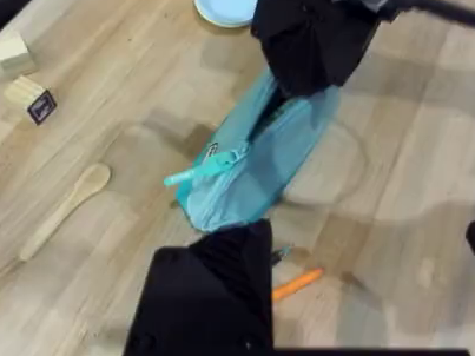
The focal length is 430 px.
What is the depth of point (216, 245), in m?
0.150
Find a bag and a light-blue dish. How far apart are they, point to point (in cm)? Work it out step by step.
Bag: at (252, 159), depth ≈ 34.9 cm
Light-blue dish: at (226, 1), depth ≈ 51.3 cm
Offset in the image plane ≈ 20.7 cm
Depth offset = 51.3 - 34.9 = 16.4 cm
Total distance = sqrt(offset in the image plane^2 + depth offset^2) = sqrt(20.7^2 + 16.4^2) = 26.4 cm
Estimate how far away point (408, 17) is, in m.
0.554
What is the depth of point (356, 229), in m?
0.434
